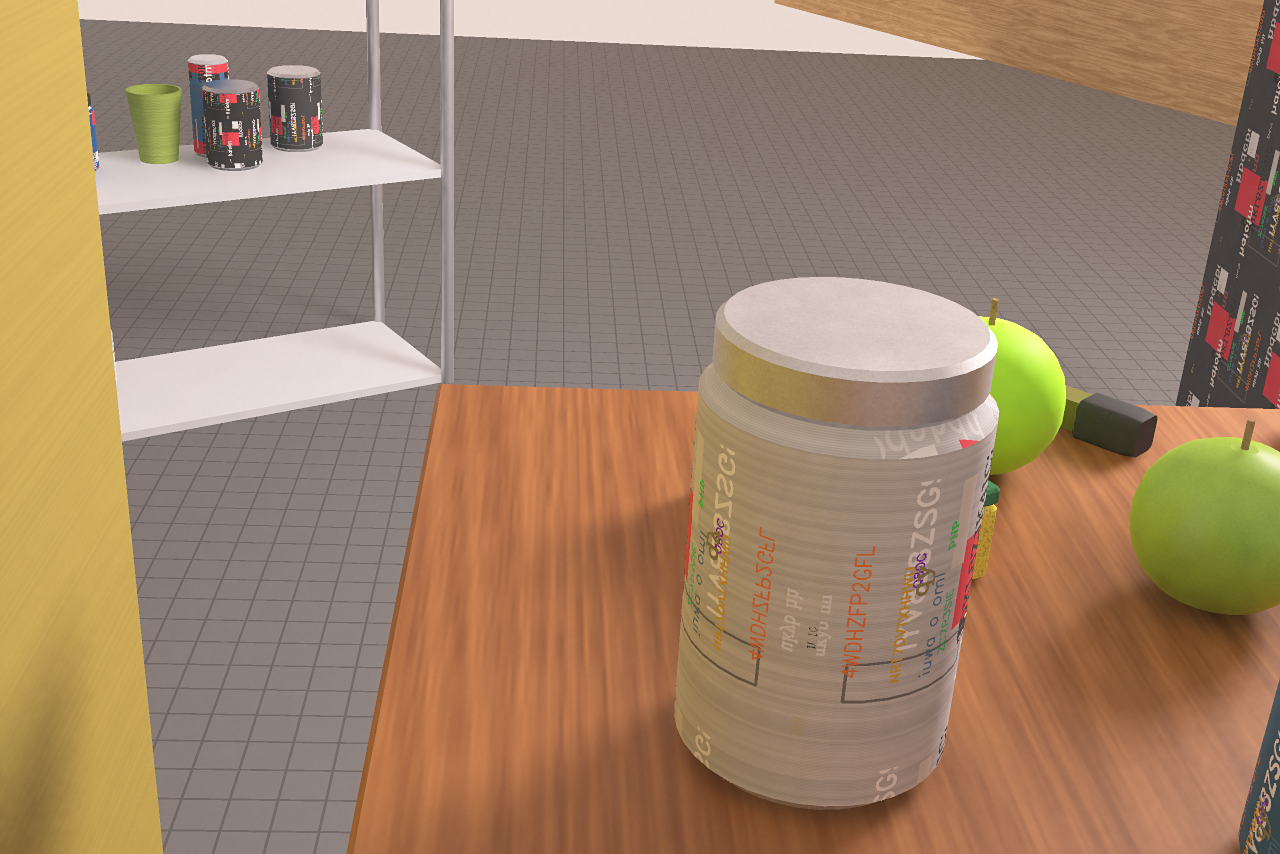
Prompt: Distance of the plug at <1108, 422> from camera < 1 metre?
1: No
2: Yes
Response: 2

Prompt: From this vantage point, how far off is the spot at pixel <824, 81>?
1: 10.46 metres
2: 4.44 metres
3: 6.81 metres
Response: 2

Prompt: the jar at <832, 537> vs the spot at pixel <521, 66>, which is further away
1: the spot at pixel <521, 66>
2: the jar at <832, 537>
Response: 1

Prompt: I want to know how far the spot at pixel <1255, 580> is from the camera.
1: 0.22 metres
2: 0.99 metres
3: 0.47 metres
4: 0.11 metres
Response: 3

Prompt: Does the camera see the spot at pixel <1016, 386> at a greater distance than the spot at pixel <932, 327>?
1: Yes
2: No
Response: 1

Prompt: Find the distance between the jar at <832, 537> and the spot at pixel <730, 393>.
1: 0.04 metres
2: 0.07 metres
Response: 1

